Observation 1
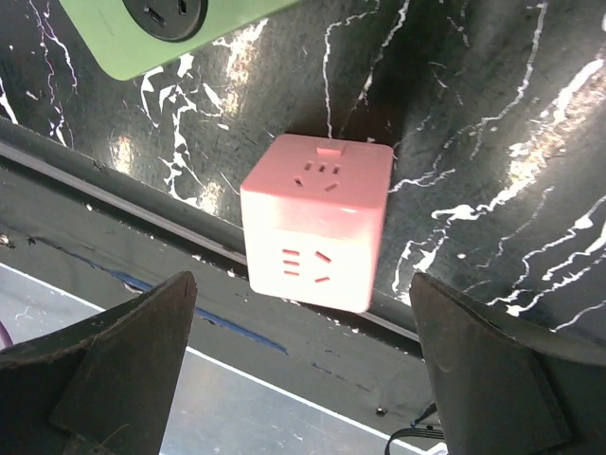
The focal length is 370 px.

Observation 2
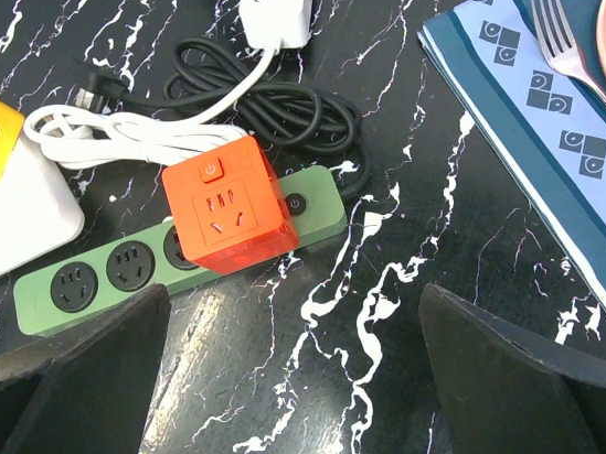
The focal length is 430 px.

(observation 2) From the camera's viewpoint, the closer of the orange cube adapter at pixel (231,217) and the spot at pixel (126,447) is the spot at pixel (126,447).
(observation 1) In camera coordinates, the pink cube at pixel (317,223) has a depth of 14.8 cm.
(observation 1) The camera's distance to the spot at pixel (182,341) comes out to 13.3 cm.
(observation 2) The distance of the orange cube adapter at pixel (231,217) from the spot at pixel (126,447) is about 14.2 cm.
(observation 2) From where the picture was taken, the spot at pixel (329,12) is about 37.0 cm away.
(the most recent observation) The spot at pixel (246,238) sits 23.4 cm from the camera.
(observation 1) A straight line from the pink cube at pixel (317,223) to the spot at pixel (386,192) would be 3.1 cm long.
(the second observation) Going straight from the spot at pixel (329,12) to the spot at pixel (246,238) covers 23.8 cm.
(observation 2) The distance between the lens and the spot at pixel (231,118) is 35.6 cm.
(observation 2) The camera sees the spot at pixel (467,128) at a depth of 32.7 cm.
